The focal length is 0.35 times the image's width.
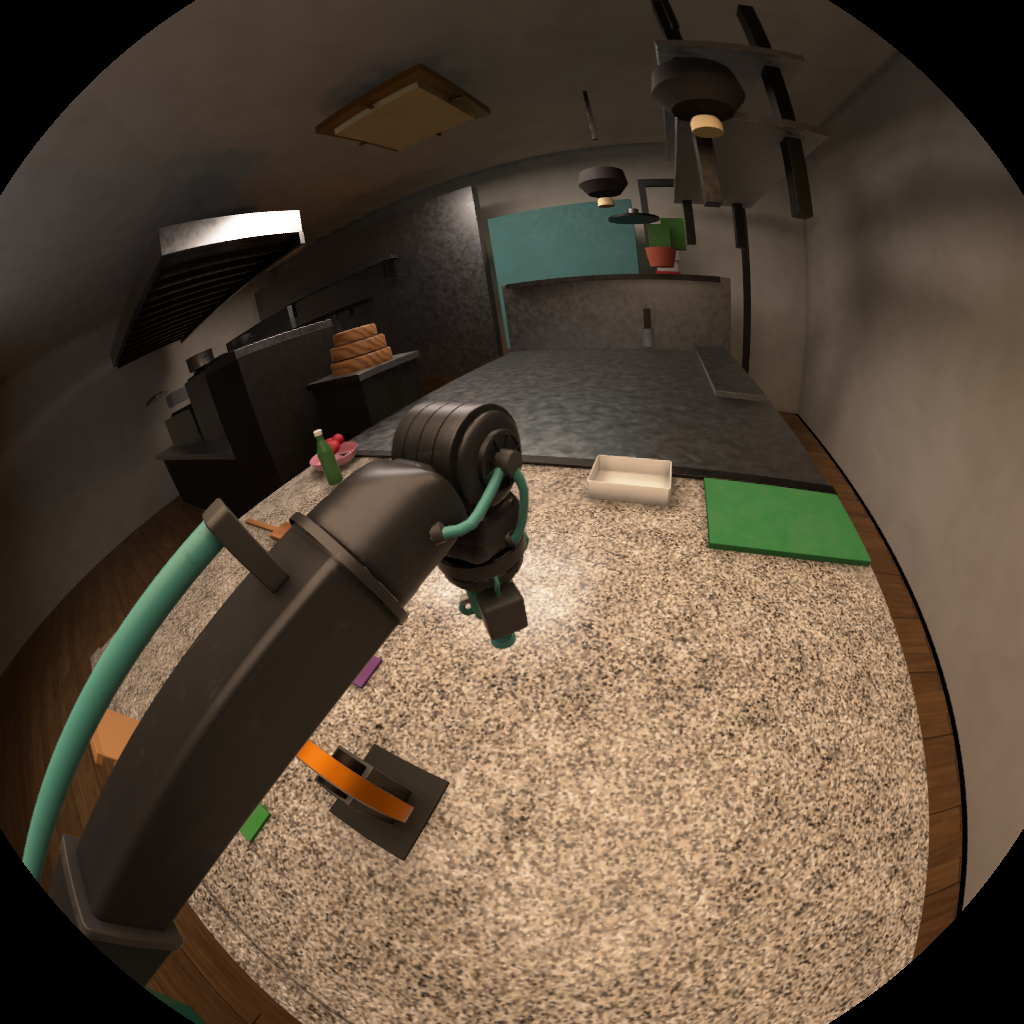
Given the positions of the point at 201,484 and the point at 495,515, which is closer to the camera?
the point at 495,515

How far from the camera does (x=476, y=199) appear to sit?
3.048 metres

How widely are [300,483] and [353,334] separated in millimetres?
1008

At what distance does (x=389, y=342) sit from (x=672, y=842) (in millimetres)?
5410

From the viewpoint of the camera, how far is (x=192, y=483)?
342.3 centimetres

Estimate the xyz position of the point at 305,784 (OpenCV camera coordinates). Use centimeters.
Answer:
(-32.5, 42.8, 39.1)

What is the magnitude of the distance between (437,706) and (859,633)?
79.2 cm

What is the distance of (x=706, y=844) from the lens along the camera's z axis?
26.8 centimetres

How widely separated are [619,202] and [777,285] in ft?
7.106

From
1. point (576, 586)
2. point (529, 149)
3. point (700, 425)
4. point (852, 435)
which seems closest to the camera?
point (576, 586)

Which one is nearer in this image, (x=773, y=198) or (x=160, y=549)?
(x=773, y=198)

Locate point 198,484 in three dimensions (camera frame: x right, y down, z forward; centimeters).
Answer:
(-387.3, -34.0, 329.8)

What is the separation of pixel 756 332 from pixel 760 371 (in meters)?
0.512

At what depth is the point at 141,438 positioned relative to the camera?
373.1cm

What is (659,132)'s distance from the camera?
2168 mm

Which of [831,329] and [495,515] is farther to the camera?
[831,329]

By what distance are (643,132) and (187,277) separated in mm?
4737

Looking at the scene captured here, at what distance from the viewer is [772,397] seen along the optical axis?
3.724 m

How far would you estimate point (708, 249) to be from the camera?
10.058 feet

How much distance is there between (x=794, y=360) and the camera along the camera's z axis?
10.904 feet

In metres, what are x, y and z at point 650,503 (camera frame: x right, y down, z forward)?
(0.357, -0.022, 0.889)

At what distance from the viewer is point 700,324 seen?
8.173ft

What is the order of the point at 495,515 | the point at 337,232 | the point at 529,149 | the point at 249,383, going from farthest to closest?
the point at 337,232 > the point at 529,149 > the point at 249,383 > the point at 495,515
